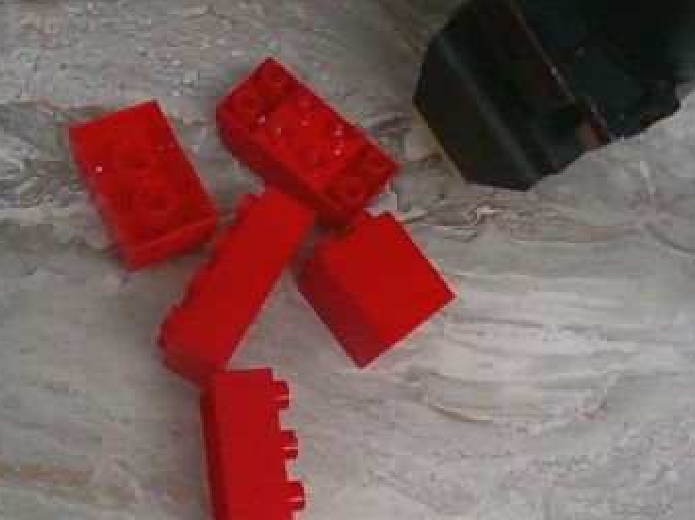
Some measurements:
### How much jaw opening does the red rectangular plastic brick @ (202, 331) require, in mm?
22 mm

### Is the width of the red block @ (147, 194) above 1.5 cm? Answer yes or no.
Yes

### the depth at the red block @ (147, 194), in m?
0.263 m

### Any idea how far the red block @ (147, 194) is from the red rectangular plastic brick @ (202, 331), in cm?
5.3 cm

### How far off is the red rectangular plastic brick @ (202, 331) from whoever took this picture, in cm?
24.7 cm

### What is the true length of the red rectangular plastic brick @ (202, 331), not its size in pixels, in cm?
6.8 cm

